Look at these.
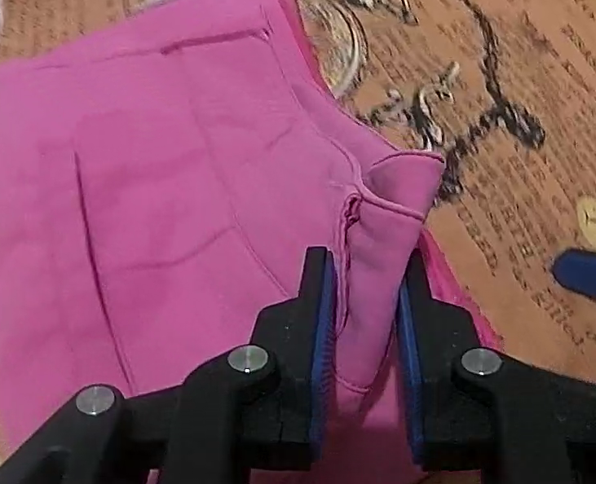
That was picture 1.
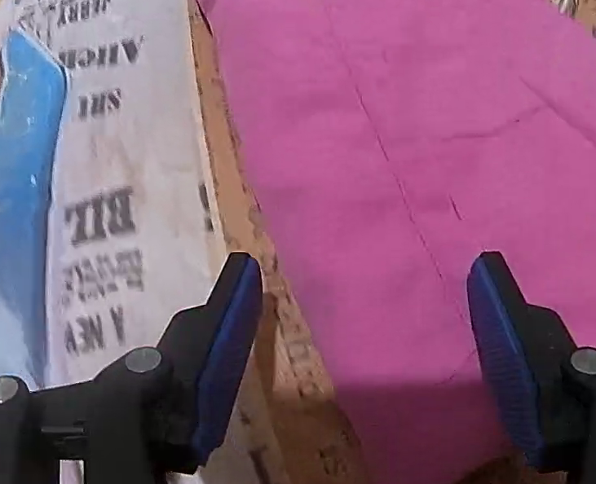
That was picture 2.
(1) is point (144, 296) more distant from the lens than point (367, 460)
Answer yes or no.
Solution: yes
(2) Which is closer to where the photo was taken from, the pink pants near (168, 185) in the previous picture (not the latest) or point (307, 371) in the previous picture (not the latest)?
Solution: point (307, 371) in the previous picture (not the latest)
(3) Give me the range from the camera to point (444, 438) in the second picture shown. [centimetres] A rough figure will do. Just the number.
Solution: 11
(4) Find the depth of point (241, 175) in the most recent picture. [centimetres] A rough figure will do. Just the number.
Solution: 17
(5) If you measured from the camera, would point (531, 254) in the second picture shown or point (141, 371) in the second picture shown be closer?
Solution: point (141, 371) in the second picture shown
